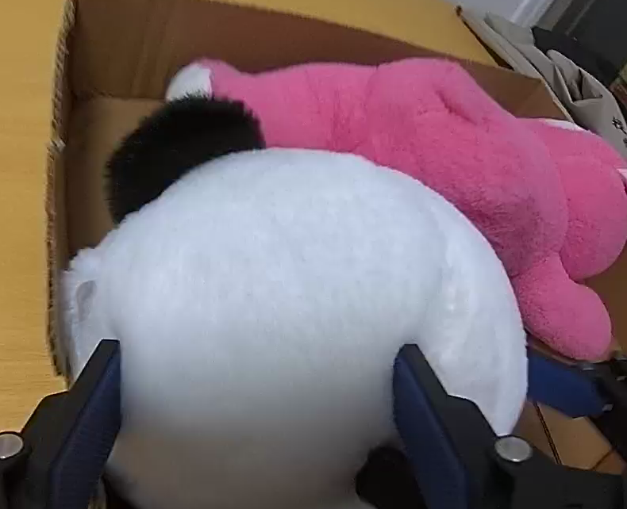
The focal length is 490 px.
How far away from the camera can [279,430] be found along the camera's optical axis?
104 millimetres

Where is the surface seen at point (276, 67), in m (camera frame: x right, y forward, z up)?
(-0.022, 0.288, 0.117)

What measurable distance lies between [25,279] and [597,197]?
349 mm

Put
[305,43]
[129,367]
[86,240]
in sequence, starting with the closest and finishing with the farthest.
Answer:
1. [129,367]
2. [86,240]
3. [305,43]

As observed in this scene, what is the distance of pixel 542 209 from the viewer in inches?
9.48

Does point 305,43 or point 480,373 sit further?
point 305,43

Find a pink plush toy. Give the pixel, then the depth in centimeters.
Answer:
[476, 179], 22.2 centimeters

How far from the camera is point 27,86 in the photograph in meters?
0.266

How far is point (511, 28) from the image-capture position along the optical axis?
2.390 ft

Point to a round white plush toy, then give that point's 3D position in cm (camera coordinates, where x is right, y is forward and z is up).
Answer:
(294,306), at (-0.4, 10.6, -1.1)

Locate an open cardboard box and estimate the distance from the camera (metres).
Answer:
(95, 44), 0.234 metres

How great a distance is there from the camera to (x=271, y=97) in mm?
243

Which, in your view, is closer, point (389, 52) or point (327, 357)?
point (327, 357)

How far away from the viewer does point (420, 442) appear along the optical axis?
9.3 centimetres

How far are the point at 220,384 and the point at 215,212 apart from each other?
4.0 cm

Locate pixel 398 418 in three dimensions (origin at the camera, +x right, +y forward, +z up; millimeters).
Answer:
(20, 106, -38)

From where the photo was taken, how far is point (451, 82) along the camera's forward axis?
23.6 centimetres

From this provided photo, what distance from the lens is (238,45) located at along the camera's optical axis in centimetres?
26.6

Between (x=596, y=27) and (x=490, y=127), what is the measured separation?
0.861 metres

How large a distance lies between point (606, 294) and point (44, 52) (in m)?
0.515
